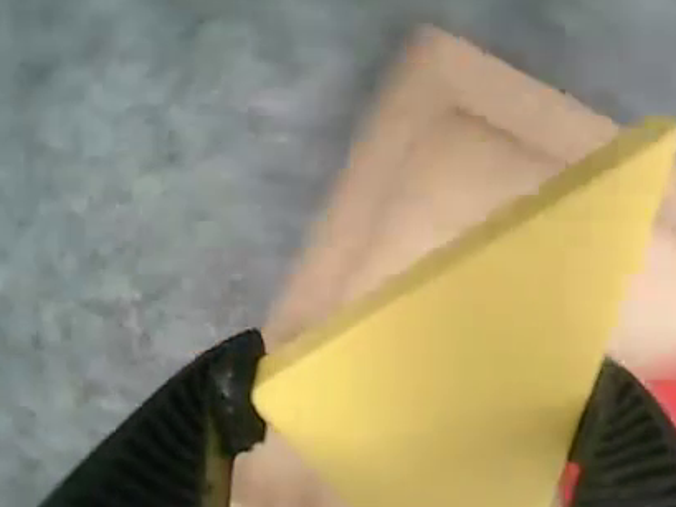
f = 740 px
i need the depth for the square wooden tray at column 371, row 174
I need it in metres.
0.143
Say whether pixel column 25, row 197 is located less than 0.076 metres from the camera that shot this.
no
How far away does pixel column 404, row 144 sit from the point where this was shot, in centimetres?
14.0
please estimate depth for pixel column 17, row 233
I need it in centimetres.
15.4
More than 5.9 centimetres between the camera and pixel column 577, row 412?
yes
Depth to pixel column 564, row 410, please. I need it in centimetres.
11.3
